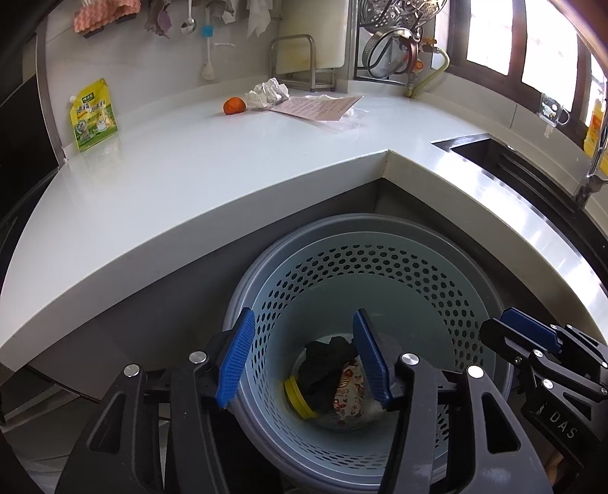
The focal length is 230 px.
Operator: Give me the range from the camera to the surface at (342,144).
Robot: 0.227m.
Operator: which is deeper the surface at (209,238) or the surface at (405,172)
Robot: The surface at (405,172).
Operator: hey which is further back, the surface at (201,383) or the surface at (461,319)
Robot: The surface at (461,319).
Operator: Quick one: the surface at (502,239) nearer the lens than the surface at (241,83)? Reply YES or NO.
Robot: YES.
